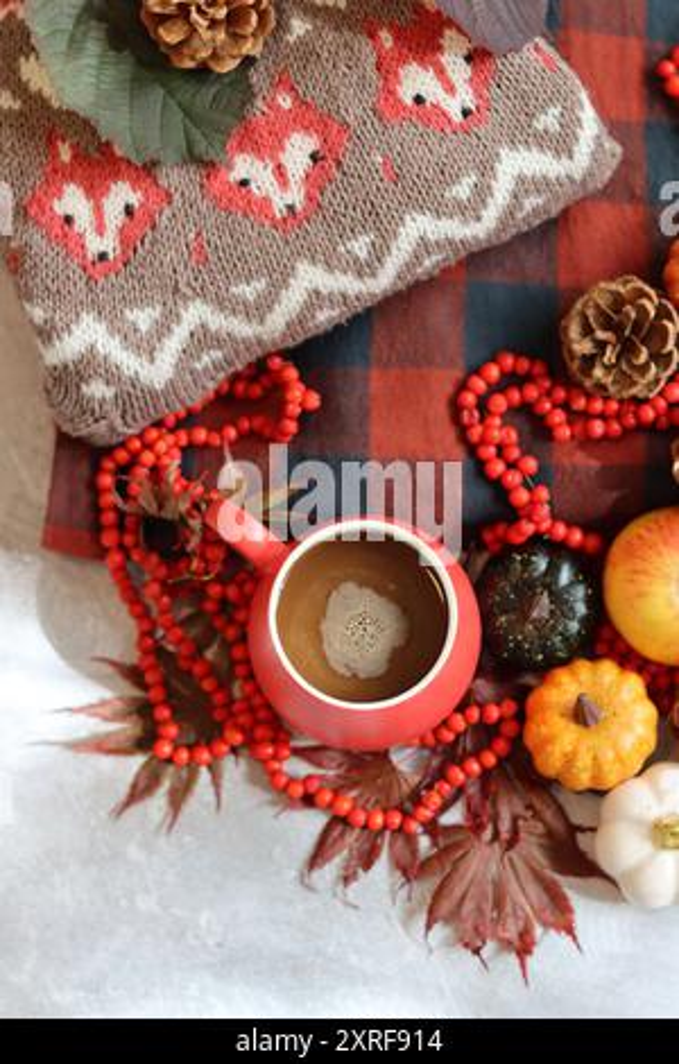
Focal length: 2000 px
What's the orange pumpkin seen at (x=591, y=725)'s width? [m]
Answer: 0.057 m.
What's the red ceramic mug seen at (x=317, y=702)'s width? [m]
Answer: 0.097 m.
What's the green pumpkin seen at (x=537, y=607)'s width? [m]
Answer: 0.055 m.
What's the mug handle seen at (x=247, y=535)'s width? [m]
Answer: 0.015 m.
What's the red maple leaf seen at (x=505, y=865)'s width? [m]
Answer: 0.084 m.
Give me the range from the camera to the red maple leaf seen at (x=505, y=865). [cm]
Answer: 86.9 cm.
